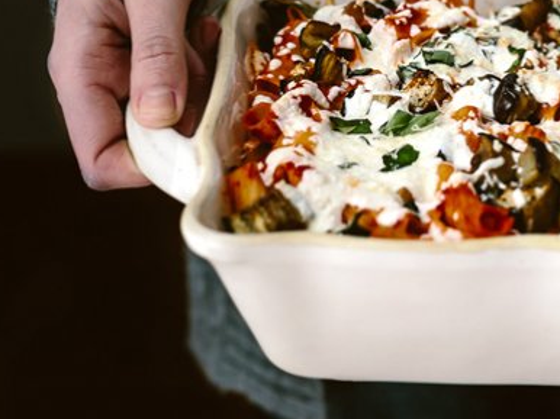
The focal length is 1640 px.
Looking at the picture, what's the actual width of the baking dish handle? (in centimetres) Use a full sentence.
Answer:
To fit around the baking dish handle, the fingers should spread 2.4 centimetres.
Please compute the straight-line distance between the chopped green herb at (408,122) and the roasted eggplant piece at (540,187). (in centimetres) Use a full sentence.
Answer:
From the chopped green herb at (408,122) to the roasted eggplant piece at (540,187) it is 6.8 centimetres.
